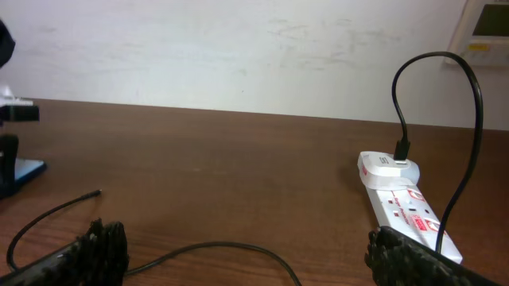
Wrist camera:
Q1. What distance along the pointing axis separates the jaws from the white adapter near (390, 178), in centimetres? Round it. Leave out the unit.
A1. 21

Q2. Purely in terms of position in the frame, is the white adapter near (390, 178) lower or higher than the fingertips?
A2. higher

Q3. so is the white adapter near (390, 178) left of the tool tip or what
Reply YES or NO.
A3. NO

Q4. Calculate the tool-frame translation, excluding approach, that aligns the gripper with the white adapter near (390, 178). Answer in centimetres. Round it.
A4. right by 18, down by 11

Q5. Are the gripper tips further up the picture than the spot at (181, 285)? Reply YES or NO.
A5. YES

